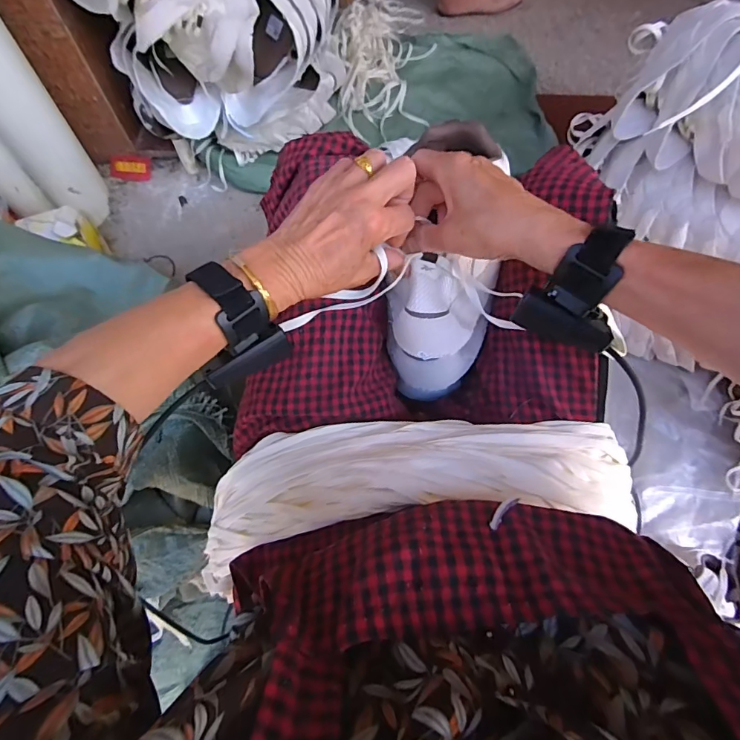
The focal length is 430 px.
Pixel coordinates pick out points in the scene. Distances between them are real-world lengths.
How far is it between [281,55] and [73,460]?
29.92 inches

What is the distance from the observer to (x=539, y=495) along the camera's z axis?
331 millimetres

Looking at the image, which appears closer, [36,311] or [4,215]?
[36,311]

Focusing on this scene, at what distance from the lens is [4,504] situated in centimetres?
20.2

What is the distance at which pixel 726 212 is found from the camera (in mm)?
629

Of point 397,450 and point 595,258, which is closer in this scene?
point 595,258

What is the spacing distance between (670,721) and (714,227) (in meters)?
0.696

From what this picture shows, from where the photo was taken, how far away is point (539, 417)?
39.1 cm

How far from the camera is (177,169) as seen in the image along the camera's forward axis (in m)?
0.964

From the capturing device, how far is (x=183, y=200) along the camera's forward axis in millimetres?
931

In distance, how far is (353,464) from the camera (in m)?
0.349

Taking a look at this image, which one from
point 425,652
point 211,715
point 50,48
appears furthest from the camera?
point 50,48

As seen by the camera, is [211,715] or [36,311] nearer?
[211,715]

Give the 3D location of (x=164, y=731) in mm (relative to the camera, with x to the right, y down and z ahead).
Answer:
(-72, 127, 153)

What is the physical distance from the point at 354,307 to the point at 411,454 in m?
0.145

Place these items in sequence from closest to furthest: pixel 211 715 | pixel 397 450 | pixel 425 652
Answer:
pixel 211 715 → pixel 425 652 → pixel 397 450

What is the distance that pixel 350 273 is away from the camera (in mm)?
339

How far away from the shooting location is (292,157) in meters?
0.423

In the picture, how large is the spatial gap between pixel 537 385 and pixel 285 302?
23.1 cm

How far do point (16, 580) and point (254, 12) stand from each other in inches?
30.91

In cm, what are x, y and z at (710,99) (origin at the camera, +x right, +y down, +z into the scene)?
(45.3, -35.9, 57.8)

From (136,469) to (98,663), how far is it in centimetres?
29.2

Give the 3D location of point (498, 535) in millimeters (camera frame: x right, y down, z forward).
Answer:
(76, 98, 259)
